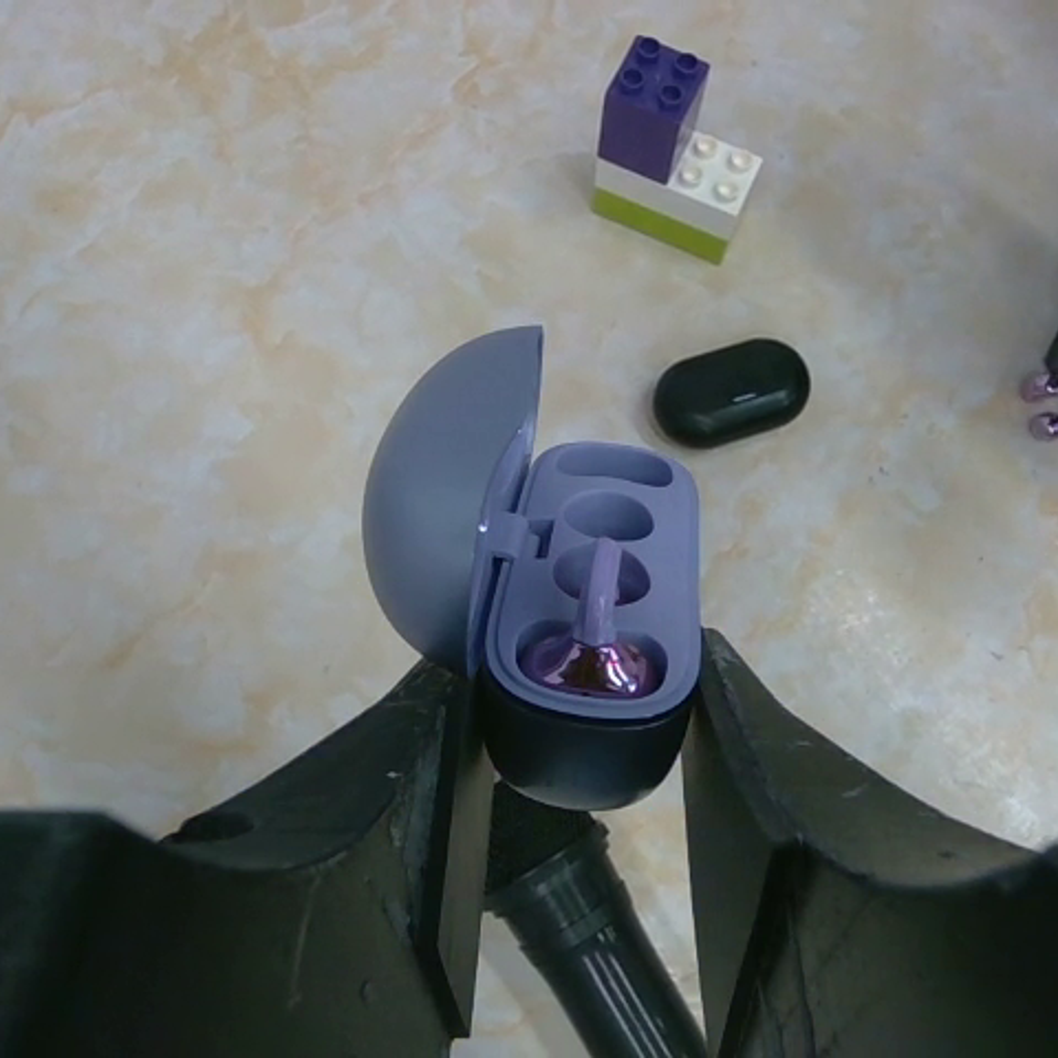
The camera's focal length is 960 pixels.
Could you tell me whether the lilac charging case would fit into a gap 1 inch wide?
nope

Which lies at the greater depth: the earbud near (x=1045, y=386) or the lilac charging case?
the earbud

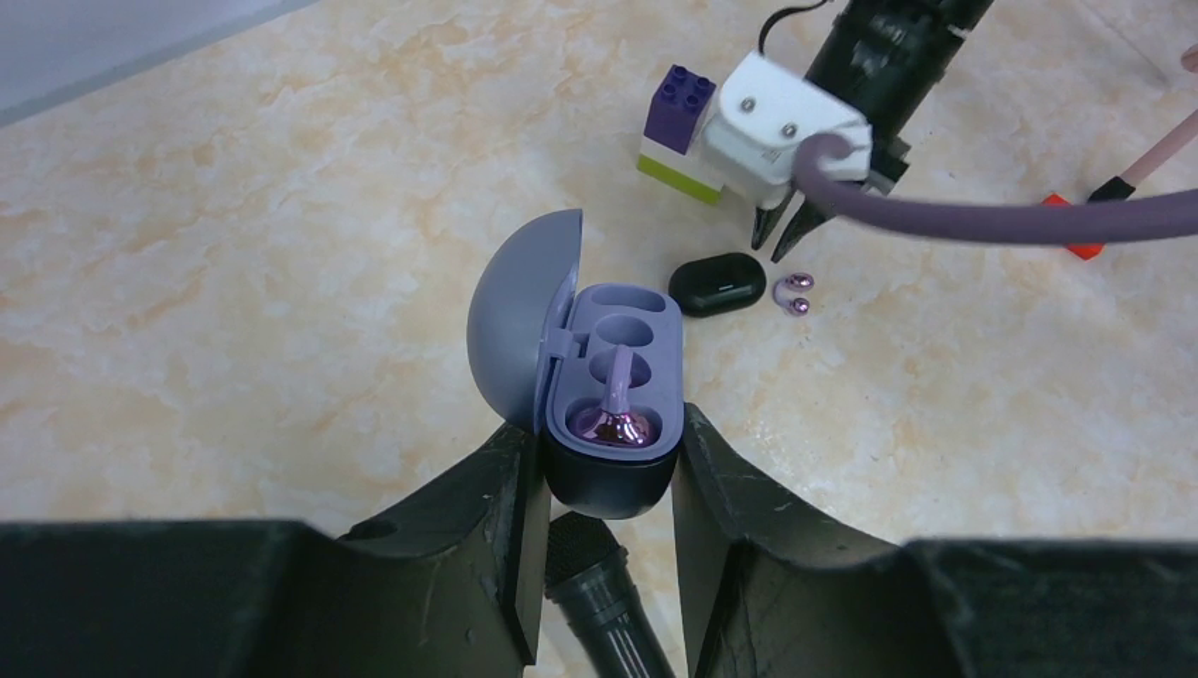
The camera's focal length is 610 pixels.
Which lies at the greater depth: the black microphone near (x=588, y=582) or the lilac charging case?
the black microphone

